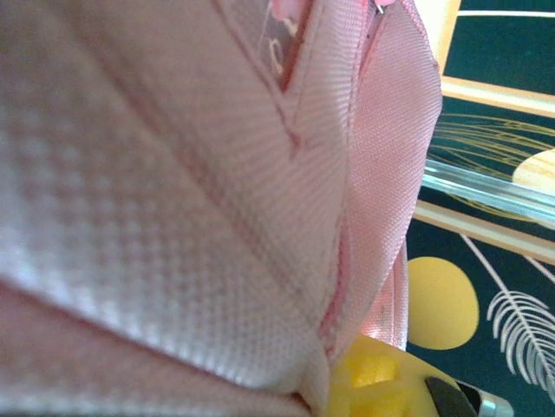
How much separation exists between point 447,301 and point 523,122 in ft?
1.143

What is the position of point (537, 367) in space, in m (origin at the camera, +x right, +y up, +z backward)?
(0.460, -0.276, -0.598)

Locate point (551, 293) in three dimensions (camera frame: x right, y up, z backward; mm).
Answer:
(510, -152, -627)

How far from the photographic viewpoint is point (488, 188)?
690mm

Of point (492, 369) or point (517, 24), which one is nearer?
point (517, 24)

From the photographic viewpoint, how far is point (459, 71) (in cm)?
48.0

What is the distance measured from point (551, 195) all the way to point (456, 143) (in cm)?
21.1

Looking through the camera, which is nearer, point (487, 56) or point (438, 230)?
point (487, 56)

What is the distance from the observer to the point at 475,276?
669 millimetres

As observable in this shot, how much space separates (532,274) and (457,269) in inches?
5.08

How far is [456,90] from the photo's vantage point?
0.515m

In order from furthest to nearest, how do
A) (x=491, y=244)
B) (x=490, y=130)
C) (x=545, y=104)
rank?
(x=491, y=244) > (x=490, y=130) > (x=545, y=104)

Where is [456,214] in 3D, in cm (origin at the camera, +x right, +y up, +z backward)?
(37.8, -0.7, -71.3)

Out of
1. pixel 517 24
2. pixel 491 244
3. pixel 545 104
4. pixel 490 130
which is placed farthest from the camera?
pixel 491 244

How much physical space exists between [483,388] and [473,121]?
0.470 meters

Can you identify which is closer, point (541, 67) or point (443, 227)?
point (541, 67)

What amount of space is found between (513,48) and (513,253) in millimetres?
415

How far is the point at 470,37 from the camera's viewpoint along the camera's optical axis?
0.425 metres

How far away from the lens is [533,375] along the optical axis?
59.6cm

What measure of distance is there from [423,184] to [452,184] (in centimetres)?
5.6

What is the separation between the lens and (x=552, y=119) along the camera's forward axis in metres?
0.484

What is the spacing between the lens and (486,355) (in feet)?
2.046

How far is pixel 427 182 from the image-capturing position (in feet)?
2.426
